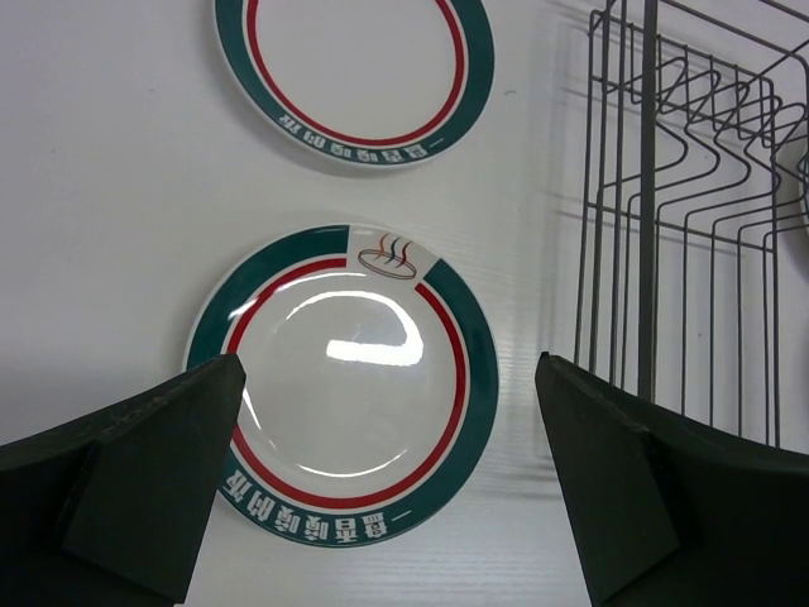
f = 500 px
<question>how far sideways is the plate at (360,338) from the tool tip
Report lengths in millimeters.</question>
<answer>left: 24mm</answer>
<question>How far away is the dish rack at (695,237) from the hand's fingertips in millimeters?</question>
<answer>402mm</answer>
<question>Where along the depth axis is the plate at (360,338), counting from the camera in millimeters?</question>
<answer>330mm</answer>
